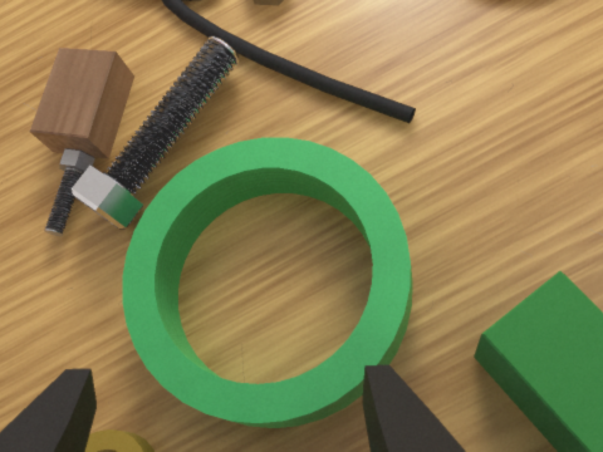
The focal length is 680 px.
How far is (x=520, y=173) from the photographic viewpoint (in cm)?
25.2

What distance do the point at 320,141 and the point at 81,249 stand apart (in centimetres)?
10.6

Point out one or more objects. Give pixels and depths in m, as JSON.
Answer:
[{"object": "block", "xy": [578, 374], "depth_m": 0.186}, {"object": "bolt", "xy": [155, 137], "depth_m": 0.264}]

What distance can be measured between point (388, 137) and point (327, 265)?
0.056 meters

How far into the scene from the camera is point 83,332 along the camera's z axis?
261 mm

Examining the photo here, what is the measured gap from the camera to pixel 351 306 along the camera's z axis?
246 millimetres

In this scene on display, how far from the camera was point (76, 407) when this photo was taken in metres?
0.160

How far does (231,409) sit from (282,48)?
0.501ft

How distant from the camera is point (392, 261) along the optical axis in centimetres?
22.4

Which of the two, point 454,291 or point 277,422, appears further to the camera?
point 454,291

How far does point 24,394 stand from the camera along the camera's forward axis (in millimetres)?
257

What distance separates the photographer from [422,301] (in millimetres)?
242

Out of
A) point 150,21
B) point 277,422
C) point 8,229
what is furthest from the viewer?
point 150,21

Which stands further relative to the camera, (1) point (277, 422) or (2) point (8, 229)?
(2) point (8, 229)

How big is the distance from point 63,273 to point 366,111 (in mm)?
137

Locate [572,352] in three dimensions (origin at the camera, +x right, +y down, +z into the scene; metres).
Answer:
(0.073, 0.034, 0.189)

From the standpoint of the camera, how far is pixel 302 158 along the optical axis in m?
0.243

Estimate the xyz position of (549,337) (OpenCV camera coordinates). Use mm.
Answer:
(68, 31, 191)
